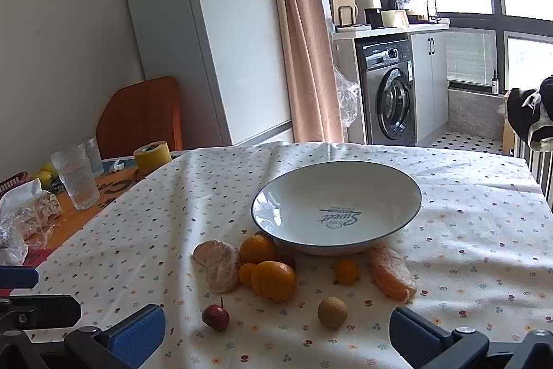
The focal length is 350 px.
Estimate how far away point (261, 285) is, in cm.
33.2
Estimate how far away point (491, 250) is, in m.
0.339
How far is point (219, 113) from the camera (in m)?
1.217
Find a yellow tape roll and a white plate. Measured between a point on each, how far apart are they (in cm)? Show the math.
Yellow tape roll: at (151, 156), depth ≈ 72.8 cm
White plate: at (331, 207), depth ≈ 46.8 cm
Difference across the image ≈ 37.0 cm
Depth difference = 72.8 - 46.8 = 26.0 cm
Straight-line distance = √(difference across the image² + depth difference²) = √(37.0² + 26.0²) = 45.2 cm
